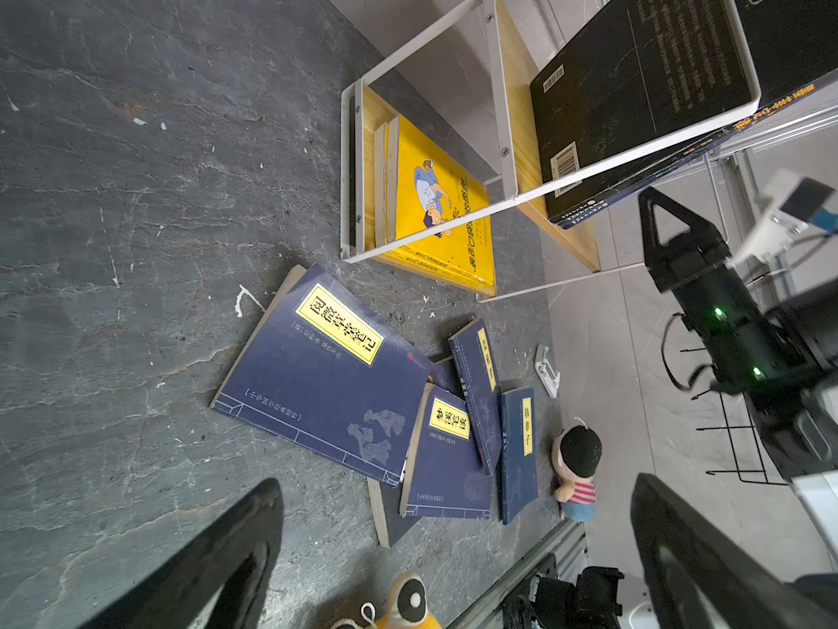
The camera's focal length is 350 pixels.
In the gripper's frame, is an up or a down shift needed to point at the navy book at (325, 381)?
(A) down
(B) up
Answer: A
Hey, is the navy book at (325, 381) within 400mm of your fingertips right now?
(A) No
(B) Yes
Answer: B
